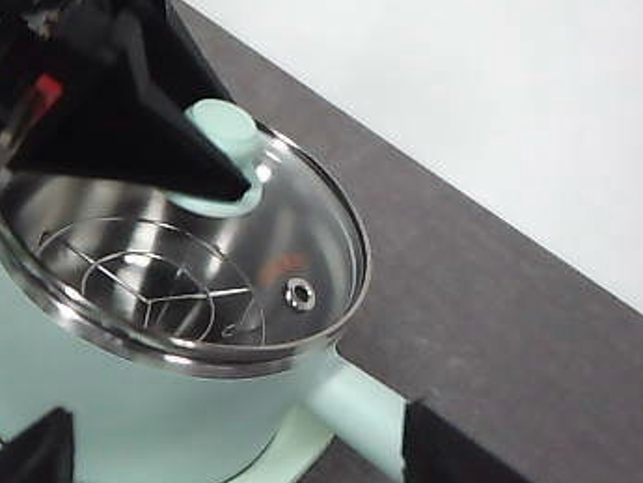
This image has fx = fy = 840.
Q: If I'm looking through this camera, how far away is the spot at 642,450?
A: 57.8 centimetres
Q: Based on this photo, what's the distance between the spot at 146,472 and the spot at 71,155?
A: 12.6 centimetres
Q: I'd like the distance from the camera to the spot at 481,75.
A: 70.8 centimetres
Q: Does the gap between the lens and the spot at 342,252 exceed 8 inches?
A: Yes
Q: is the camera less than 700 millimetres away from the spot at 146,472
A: Yes
